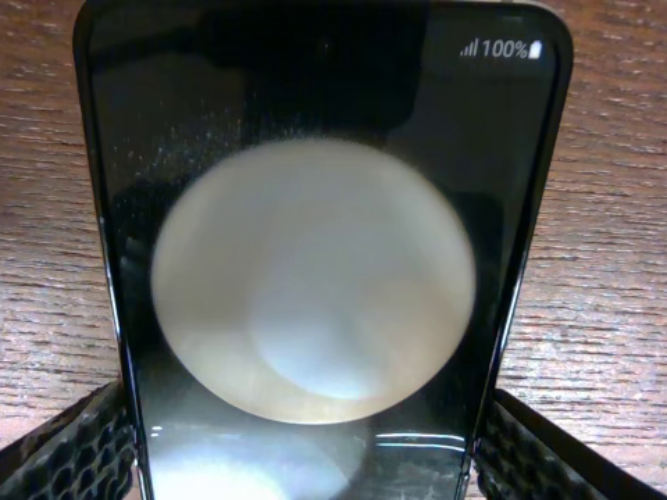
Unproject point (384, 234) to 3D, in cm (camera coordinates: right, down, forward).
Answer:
(0.8, -0.2, 7.0)

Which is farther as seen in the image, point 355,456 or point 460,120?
point 355,456

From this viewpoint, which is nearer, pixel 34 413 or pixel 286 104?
pixel 286 104

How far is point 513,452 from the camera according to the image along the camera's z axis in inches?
3.32

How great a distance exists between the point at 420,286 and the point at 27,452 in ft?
0.208

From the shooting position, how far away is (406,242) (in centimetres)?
7.1

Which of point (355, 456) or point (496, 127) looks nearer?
point (496, 127)

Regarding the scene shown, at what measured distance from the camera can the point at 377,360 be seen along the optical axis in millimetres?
80

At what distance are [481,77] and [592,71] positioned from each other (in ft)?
0.083

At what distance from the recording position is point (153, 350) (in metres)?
0.079

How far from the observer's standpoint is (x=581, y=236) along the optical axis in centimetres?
8.5

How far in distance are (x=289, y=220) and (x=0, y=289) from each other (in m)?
0.062

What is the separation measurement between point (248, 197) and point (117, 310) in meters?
0.032

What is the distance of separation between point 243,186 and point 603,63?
0.061 metres

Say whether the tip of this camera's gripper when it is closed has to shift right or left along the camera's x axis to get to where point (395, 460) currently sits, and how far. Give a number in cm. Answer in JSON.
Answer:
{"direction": "right", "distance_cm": 1.8}

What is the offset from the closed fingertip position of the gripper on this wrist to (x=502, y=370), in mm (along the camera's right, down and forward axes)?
(40, -9, 1)

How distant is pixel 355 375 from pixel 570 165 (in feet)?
0.174

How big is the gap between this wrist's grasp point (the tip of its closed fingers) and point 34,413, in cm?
6.1

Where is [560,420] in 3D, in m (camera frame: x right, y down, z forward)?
(0.050, 0.038, 0.101)

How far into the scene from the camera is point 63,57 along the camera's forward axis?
0.070m

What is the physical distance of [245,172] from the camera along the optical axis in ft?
0.216

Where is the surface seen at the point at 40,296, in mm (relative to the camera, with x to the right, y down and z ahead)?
(-58, 9, 86)

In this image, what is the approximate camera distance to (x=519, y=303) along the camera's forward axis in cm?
9.0

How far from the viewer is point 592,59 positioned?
0.074 meters
